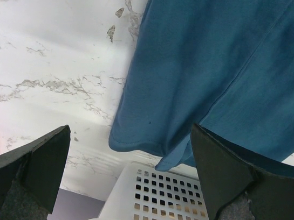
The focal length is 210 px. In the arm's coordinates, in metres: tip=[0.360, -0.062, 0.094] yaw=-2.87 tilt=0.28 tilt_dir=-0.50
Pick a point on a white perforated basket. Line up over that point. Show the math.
White perforated basket: at (161, 193)
Spot straight below the gripper: (144, 75)
Offset right in the image ≈ 0.030 m
Offset up in the image ≈ -0.152 m
Image right, in the arm's axes = (cos(yaw), sin(yaw)) = (cos(-2.87), sin(-2.87)) = (-0.963, -0.268)
Image up, in the arm's axes = (-sin(yaw), cos(yaw)) = (0.268, -0.963)
Move = offset right × image right + offset up × image up = 0.030 × (-0.963, -0.268) + (-0.152) × (0.268, -0.963) = (-0.070, 0.138) m
Target = tip + move = (0.360, -0.062) + (-0.070, 0.138) = (0.290, 0.076) m
Distance to move = √((-0.070)² + 0.138²) = 0.155 m
Lined up before moving (within 0.02 m)? 0.155 ≥ 0.02, so no
